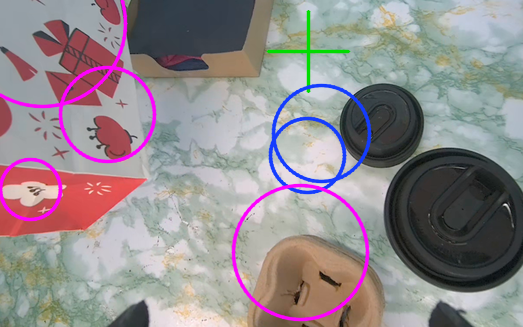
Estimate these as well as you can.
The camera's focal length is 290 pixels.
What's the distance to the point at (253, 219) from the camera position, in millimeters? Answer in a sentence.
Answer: It's about 350 millimeters away.
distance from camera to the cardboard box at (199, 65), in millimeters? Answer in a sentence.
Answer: The cardboard box at (199, 65) sits about 402 millimeters away.
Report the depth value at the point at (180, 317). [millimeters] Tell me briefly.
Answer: Approximately 347 millimeters.
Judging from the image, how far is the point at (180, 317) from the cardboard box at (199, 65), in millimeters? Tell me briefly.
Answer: ~297 millimeters
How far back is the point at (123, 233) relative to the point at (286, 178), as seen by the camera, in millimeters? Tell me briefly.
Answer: About 53 millimeters.
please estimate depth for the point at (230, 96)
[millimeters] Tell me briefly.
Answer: 407 millimeters or so.
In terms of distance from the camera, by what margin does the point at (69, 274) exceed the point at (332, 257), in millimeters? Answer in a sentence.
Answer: It's 172 millimeters farther away.
